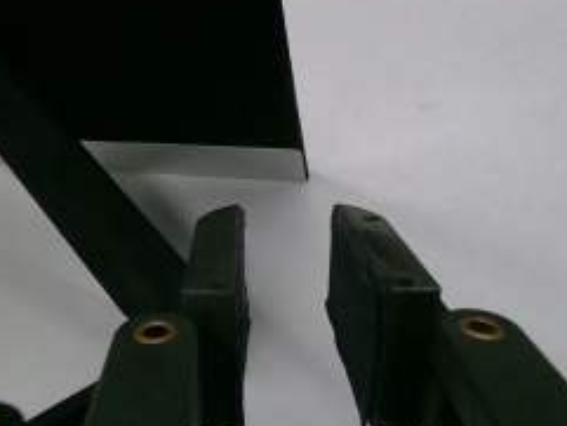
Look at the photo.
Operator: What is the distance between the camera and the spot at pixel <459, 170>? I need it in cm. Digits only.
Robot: 21.5
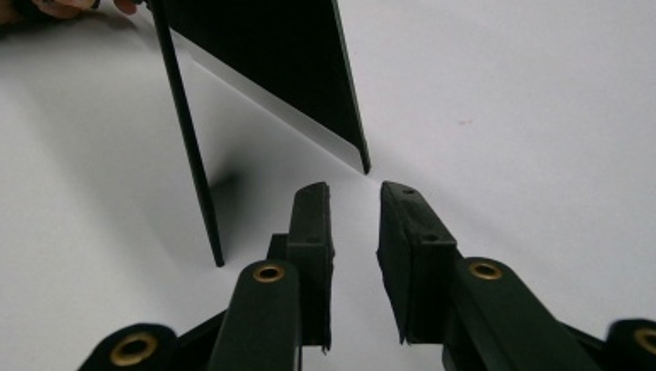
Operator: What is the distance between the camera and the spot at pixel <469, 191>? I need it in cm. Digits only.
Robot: 19.1
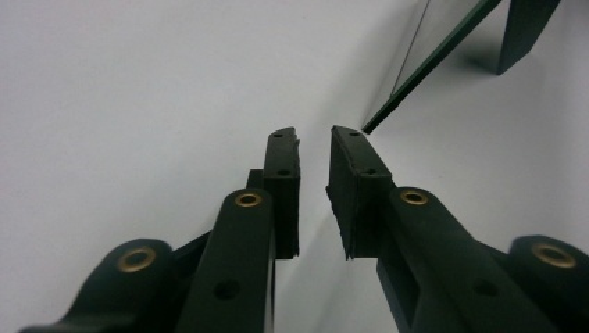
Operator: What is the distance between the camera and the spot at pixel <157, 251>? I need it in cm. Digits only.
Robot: 6.1
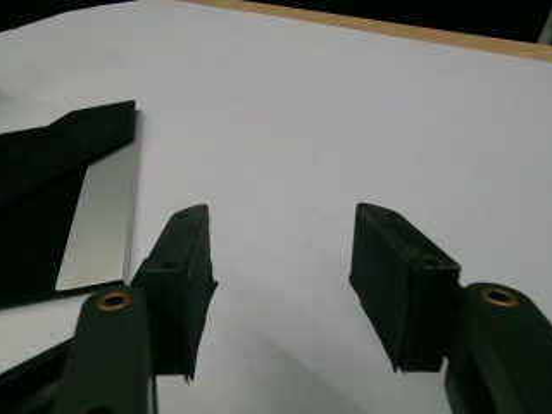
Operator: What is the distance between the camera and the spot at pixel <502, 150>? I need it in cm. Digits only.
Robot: 21.6
